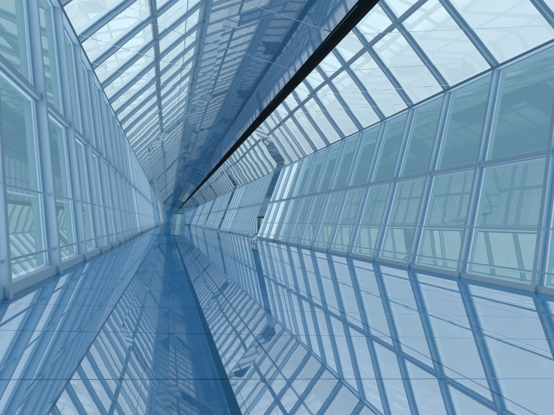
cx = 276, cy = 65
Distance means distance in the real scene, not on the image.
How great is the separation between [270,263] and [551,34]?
7.00 m

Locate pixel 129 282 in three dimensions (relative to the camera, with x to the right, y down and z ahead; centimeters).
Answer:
(-173, 254, 534)

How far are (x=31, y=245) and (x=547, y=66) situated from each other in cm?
4934

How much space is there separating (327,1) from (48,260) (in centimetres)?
486

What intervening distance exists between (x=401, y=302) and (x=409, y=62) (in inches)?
196

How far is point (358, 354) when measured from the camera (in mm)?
2812

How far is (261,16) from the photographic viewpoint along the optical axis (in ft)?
23.2

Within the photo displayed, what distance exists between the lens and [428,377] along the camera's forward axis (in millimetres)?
2435

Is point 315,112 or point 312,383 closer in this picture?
point 312,383

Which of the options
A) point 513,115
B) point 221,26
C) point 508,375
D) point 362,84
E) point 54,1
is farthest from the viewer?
point 513,115

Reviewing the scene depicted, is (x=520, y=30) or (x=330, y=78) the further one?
(x=330, y=78)

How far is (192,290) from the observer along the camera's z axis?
5.02 meters

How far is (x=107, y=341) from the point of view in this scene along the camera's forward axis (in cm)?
275

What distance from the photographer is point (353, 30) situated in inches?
271

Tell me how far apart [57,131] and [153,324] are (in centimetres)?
1961

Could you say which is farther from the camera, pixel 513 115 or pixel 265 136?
pixel 513 115

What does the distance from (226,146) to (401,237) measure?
68.0 feet

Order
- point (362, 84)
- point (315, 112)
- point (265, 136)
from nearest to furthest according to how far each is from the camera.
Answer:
point (362, 84) → point (315, 112) → point (265, 136)

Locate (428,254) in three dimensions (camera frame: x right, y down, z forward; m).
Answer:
(11.30, 14.16, 34.22)

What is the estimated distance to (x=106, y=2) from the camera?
318 inches

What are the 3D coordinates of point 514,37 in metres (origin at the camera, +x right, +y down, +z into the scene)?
(4.33, -0.51, 8.35)

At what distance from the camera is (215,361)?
8.16ft

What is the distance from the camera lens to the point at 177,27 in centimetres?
833
